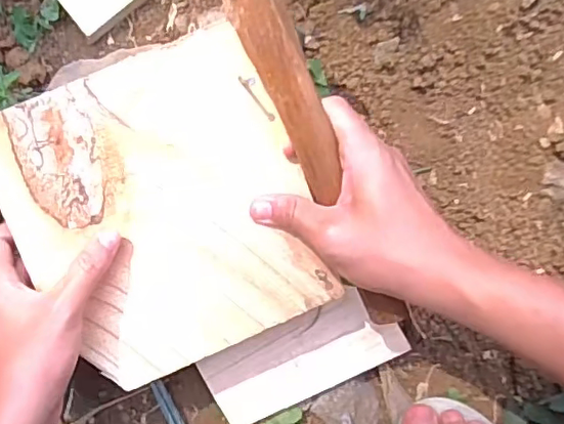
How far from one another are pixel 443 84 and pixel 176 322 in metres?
0.265

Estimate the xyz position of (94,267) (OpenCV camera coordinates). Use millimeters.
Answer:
(-119, 36, 353)

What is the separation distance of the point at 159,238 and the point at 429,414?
27.4 cm

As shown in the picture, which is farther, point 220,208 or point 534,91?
point 534,91

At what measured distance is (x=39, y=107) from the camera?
366 mm

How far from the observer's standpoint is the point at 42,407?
32.9cm

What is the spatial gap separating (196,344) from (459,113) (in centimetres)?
26.2

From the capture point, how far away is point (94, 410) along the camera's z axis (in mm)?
453

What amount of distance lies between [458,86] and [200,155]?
0.675ft

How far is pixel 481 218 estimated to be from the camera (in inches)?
19.41

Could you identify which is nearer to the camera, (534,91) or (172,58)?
(172,58)

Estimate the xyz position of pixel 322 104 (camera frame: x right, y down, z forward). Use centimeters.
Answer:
(2.2, -6.5, 37.2)

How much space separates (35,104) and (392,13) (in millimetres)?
267

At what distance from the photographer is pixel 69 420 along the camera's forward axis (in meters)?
0.442

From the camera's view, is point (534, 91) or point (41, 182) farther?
point (534, 91)

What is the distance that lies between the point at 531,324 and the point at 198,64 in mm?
244

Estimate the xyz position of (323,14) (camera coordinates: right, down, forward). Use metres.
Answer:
(0.028, -0.149, 0.468)

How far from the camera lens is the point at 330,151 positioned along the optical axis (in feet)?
1.209

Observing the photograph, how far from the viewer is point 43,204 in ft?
1.224

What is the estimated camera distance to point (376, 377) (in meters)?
0.510

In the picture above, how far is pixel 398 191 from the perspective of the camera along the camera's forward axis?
1.161 ft
